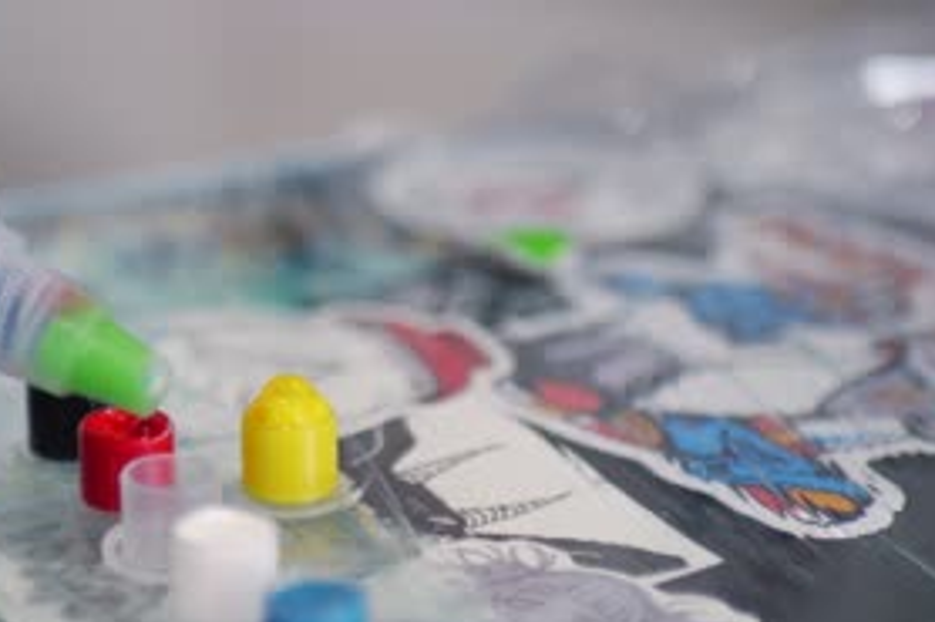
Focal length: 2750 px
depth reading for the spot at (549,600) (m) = 0.30
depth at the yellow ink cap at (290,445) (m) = 0.31
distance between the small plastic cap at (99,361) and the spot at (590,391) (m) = 0.08
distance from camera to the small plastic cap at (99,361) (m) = 0.31
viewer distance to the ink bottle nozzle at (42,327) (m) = 0.31
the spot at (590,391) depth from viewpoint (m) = 0.36
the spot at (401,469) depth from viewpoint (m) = 0.33
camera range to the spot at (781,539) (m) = 0.31
